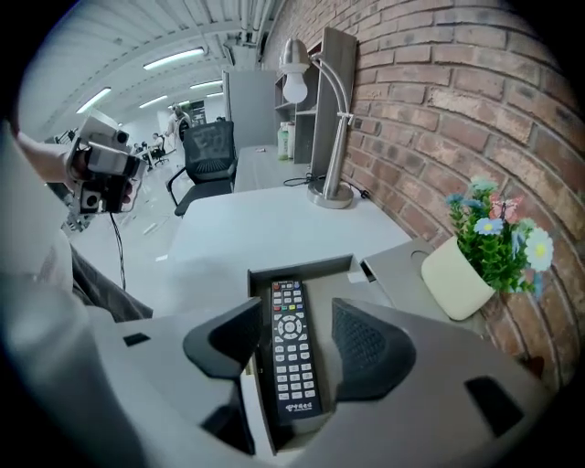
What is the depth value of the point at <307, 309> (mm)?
~194 millimetres.
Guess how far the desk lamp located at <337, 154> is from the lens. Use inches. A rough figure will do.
~14 inches.
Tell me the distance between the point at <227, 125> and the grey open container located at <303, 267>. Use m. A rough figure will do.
~1.36 metres.
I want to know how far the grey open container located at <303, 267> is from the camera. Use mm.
~215 millimetres.
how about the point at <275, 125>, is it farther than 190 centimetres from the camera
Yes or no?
No.
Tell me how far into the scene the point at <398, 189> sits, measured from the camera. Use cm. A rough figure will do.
~34 centimetres.
